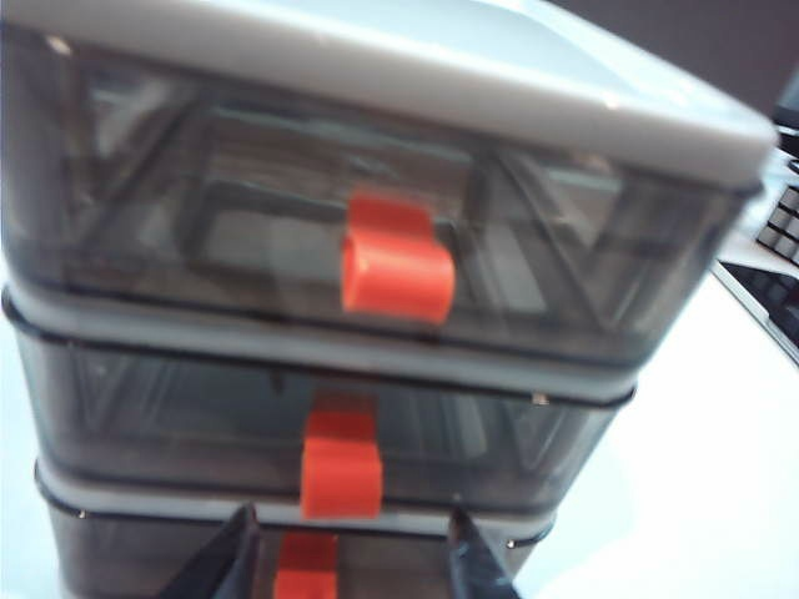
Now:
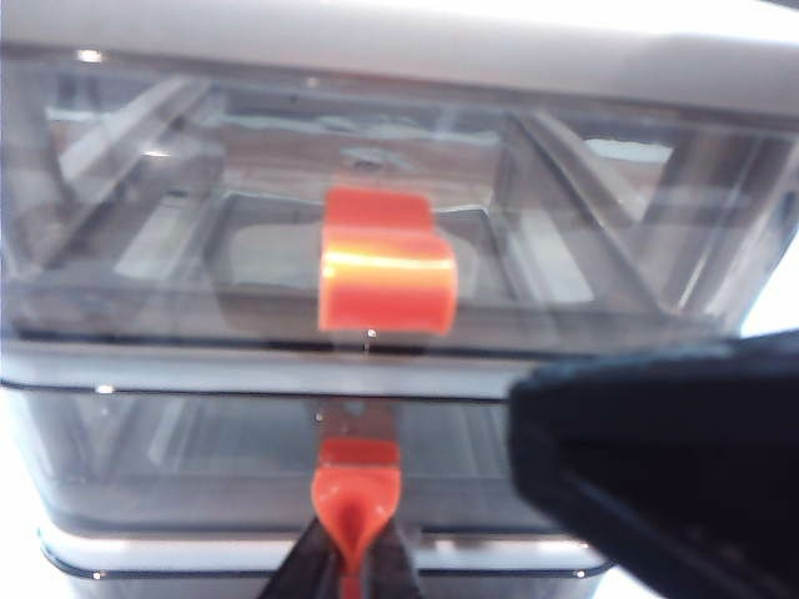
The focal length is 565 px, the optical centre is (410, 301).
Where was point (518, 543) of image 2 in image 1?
[480, 521]
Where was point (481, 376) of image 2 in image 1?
[472, 371]
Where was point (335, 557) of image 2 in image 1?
on the gripper
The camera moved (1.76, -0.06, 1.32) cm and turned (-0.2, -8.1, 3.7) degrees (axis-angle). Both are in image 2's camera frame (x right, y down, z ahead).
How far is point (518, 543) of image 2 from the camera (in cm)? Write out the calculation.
Match in image 1: (480, 521)
Lens distortion: small
Corrected for the turn = (480, 521) rotated by (0.2, 8.1, -3.7) degrees = (578, 518)
Parallax in x = 578 − 518 = 60 px
Pixels from centre = 578 − 410 = 168 px
Depth = (focal length × move right − pixels from centre × move ahead) / parallax = (565 × 1.76 − 168 × 1.32) / 60 = (994.4 − 221.76) / 60 = 772.64 / 60 = 12.9 cm
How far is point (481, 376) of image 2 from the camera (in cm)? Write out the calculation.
Match in image 1: (472, 371)
Lens distortion: small
Corrected for the turn = (472, 371) rotated by (0.2, 8.1, -3.7) degrees = (559, 364)
Parallax in x = 559 − 481 = 78 px
Pixels from centre = 559 − 410 = 149 px
Depth = (focal length × move right − pixels from centre × move ahead) / parallax = (565 × 1.76 − 149 × 1.32) / 78 = (994.4 − 196.68) / 78 = 797.72 / 78 = 10.2 cm
